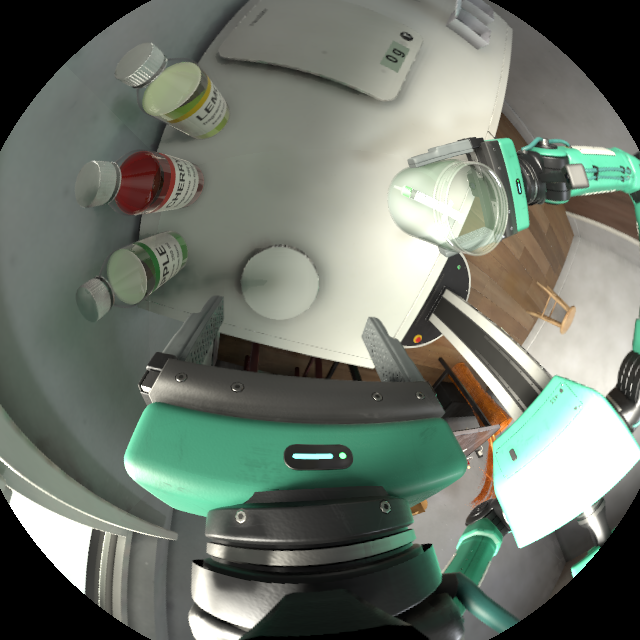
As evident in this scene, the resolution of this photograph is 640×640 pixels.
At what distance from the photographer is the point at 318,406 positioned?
68 mm

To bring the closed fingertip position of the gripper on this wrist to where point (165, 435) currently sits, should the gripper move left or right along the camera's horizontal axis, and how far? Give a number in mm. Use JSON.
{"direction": "left", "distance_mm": 24}

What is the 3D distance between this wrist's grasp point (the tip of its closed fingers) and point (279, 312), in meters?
0.109

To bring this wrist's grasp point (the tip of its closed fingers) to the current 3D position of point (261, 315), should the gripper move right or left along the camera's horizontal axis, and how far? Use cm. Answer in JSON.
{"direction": "left", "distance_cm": 6.0}

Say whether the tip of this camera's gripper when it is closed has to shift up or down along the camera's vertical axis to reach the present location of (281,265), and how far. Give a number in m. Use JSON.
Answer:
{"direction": "up", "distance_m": 0.060}

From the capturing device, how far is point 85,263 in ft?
0.416

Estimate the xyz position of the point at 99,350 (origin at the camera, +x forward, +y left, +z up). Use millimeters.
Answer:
(179, 289, -40)

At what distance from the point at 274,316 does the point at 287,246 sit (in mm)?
89

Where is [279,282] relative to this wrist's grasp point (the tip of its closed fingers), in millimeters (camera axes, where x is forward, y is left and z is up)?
(84, 29, 42)

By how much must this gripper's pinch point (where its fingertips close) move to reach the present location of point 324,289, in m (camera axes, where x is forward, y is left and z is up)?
(0.113, -0.024, 0.037)

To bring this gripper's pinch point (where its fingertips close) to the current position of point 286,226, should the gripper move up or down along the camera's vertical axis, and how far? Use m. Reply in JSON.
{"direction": "up", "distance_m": 0.105}

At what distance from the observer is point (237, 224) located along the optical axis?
22.2 centimetres

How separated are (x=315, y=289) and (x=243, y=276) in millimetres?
87

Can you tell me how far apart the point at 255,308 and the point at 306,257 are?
0.088 meters

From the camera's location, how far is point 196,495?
3.4 cm

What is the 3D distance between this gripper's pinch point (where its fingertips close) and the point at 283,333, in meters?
0.145

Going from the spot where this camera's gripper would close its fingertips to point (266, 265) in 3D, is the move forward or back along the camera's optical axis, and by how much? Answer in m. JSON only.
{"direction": "forward", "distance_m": 0.072}

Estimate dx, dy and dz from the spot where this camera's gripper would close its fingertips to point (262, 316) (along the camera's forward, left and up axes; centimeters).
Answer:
(12.2, 5.9, 0.3)

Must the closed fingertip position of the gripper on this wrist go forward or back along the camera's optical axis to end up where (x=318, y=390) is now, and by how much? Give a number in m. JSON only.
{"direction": "back", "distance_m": 0.090}

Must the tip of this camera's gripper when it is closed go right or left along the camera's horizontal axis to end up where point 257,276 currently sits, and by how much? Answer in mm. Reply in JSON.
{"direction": "left", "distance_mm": 54}
